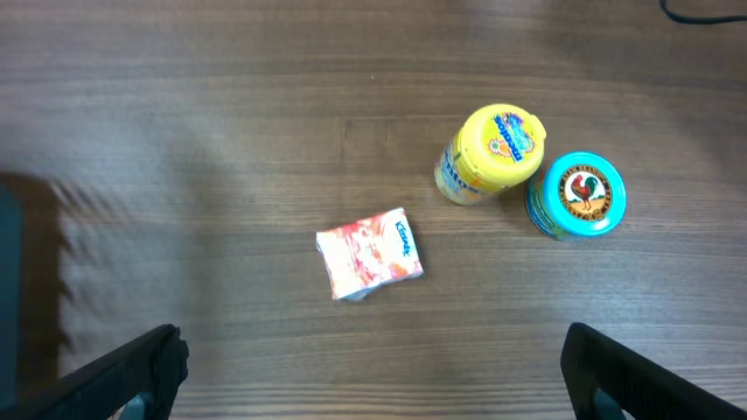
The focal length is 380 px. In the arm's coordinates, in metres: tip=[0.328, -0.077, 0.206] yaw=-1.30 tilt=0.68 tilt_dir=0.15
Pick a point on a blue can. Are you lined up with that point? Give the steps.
Blue can: at (577, 197)
Where the gripper would land if it went straight down: (346, 310)
Error right in the image ≈ 0.188 m
Error up in the image ≈ 0.091 m
Image right, in the arm's axes = (cos(yaw), sin(yaw)) = (cos(-1.30), sin(-1.30)) = (0.267, -0.964)
Image up, in the arm's axes = (-sin(yaw), cos(yaw)) = (0.964, 0.267)
Move = error right × image right + error up × image up = 0.188 × (0.267, -0.964) + 0.091 × (0.964, 0.267) = (0.138, -0.157) m
New position = tip + move = (0.328, -0.077) + (0.138, -0.157) = (0.466, -0.234) m
Distance to move = √(0.138² + (-0.157)²) = 0.209 m
Lined up (within 0.02 m)? 0.209 ≥ 0.02, so no
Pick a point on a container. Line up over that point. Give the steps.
Container: at (491, 156)
Where the gripper would land if it went straight down: (346, 310)
Error right in the image ≈ 0.090 m
Error up in the image ≈ 0.100 m
Image right, in the arm's axes = (cos(yaw), sin(yaw)) = (cos(-1.30), sin(-1.30)) = (0.267, -0.964)
Image up, in the arm's axes = (-sin(yaw), cos(yaw)) = (0.964, 0.267)
Move = error right × image right + error up × image up = 0.090 × (0.267, -0.964) + 0.100 × (0.964, 0.267) = (0.120, -0.060) m
New position = tip + move = (0.328, -0.077) + (0.120, -0.060) = (0.448, -0.137) m
Distance to move = √(0.120² + (-0.060)²) = 0.134 m
Lined up before the move (within 0.02 m)? 0.134 ≥ 0.02, so no
